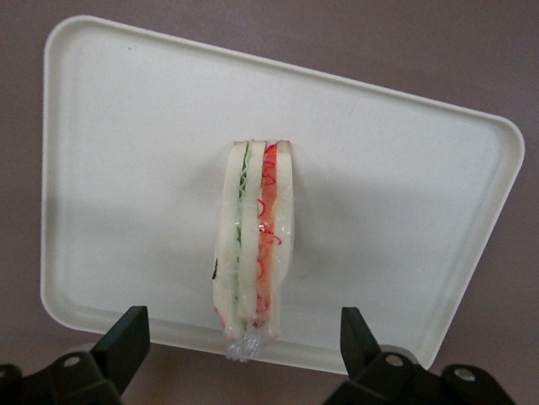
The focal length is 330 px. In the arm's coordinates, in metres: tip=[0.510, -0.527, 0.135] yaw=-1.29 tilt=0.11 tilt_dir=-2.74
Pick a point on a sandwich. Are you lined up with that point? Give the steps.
Sandwich: pixel (253, 245)
Spot straight below the gripper: (251, 265)
Gap right in the picture ≈ 0.002 m
Gap up in the picture ≈ 0.011 m
Picture right, in the arm's axes = (cos(yaw), sin(yaw)) = (cos(-1.29), sin(-1.29)) = (0.277, -0.961)
Picture up, in the arm's axes = (-sin(yaw), cos(yaw)) = (0.961, 0.277)
Move = gap right × picture right + gap up × picture up = 0.002 × (0.277, -0.961) + 0.011 × (0.961, 0.277) = (0.011, 0.001) m
Target = tip + move = (0.510, -0.527) + (0.011, 0.001) = (0.521, -0.526) m
Distance to move = √(0.011² + 0.001²) = 0.011 m
Lined up (within 0.02 m)? 0.011 < 0.02, so yes
